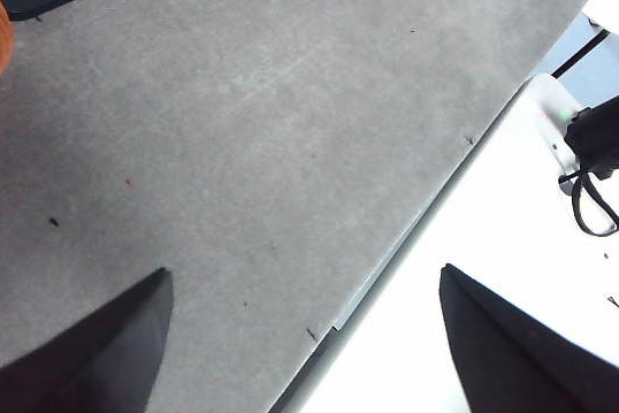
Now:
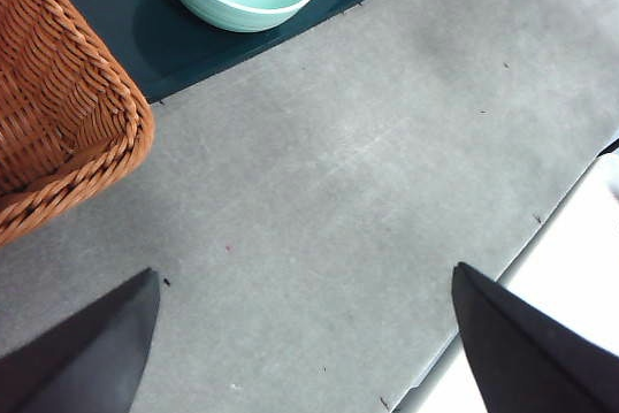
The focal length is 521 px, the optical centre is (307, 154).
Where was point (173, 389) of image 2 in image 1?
hidden
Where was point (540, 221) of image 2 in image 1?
[472, 142]
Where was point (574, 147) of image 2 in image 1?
[507, 67]
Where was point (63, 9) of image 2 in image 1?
out of view
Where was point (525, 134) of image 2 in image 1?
[456, 54]
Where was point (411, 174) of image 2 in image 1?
[336, 97]
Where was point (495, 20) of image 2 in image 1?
out of view
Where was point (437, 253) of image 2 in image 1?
[366, 179]
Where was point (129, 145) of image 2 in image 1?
out of view
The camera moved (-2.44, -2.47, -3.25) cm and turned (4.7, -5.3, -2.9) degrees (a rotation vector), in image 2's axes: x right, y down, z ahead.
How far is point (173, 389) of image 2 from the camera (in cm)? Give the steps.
Same point in image 1: hidden, so can't triangulate
Estimated depth ≈ 29.4 cm
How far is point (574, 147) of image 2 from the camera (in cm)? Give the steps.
Same point in image 1: (507, 67)
Lens distortion: small
Corrected for the turn = (507, 67) rotated by (-4.7, 5.3, 2.9) degrees = (565, 120)
Parallax in y = 120 - 147 = -27 px
Pixels from centre = 120 - 154 = -34 px
Depth = (focal length × move down - pixels from centre × move ahead) / parallax = (521 × (-2.47) - (-34) × (-3.25)) / (-27) = (-1286.87 - 110.5) / (-27) = -1397.37 / (-27) = 51.8 cm
